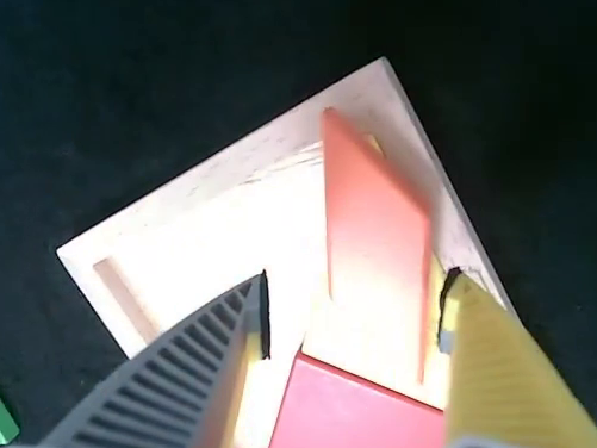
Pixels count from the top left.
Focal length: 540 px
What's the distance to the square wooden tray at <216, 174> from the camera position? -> Approximately 15.7 centimetres.
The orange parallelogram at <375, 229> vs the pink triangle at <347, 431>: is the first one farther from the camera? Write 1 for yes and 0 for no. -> 0
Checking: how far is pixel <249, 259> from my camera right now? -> That's 16.9 centimetres.
